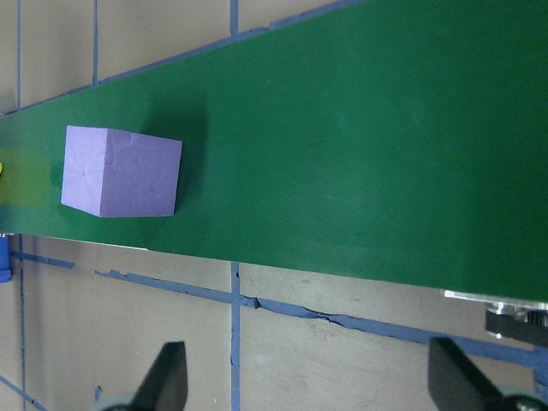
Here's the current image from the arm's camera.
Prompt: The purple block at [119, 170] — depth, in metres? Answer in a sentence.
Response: By my estimate, the purple block at [119, 170] is 0.268 metres from the camera.

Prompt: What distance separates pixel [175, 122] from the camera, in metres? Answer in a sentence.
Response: In this image, the depth of pixel [175, 122] is roughly 0.311 metres.

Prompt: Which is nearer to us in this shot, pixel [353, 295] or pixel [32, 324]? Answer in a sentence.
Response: Between pixel [353, 295] and pixel [32, 324], the one that comes first in depth is pixel [353, 295].

